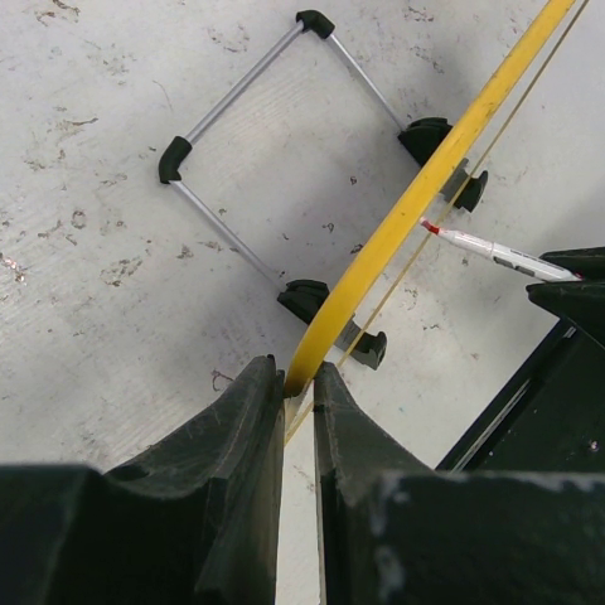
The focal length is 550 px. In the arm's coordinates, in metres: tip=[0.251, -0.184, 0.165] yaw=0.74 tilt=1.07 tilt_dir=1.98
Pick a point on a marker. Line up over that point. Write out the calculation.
Marker: pixel (504, 255)
Spot straight below the gripper: (152, 365)
Offset right in the picture: about 0.160 m
Offset up in the picture: about 0.060 m
Picture right, in the arm's axes = (cos(yaw), sin(yaw)) = (cos(0.74), sin(0.74)) = (0.738, 0.674)
Picture up, in the arm's axes = (-sin(yaw), cos(yaw)) = (-0.674, 0.738)
Move = offset right * picture right + offset up * picture up = 0.160 * (0.738, 0.674) + 0.060 * (-0.674, 0.738) = (0.078, 0.152) m
New position = tip + move = (0.251, -0.184) + (0.078, 0.152) = (0.329, -0.032) m
Length of the move = sqrt(0.078^2 + 0.152^2) = 0.171 m
Lined up to begin with (within 0.02 m)? 0.171 >= 0.02, so no
